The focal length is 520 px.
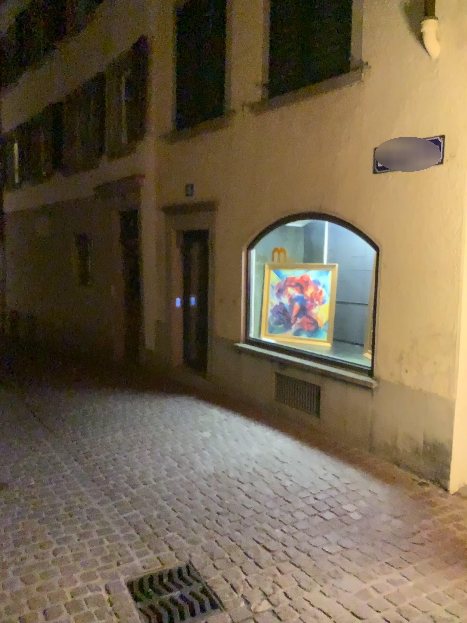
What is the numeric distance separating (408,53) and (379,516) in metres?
3.43

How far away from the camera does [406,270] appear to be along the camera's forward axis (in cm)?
416

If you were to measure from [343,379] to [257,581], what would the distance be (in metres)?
2.33

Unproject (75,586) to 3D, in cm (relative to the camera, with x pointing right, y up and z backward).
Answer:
(-83, -149, -276)

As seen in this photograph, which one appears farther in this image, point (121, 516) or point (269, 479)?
point (269, 479)

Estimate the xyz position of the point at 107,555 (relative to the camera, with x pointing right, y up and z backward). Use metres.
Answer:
(-0.73, -1.46, -3.05)

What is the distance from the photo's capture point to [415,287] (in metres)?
4.09

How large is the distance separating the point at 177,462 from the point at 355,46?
12.7ft

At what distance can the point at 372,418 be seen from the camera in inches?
177

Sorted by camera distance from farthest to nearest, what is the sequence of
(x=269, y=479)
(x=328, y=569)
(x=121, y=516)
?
(x=269, y=479), (x=121, y=516), (x=328, y=569)

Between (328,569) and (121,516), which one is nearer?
(328,569)

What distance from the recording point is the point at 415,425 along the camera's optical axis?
412 cm

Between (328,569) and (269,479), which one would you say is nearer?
(328,569)

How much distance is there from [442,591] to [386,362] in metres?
1.98

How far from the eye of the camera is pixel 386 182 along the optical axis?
14.0 ft

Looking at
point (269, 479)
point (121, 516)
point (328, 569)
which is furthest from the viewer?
point (269, 479)

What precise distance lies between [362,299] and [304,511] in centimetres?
209

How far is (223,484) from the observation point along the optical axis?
3.95 m

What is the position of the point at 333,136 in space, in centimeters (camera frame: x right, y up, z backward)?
(92, 153, -475)

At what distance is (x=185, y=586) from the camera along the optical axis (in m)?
2.78

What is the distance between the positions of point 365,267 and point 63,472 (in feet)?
10.3

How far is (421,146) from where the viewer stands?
13.0ft

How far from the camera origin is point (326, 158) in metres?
4.83
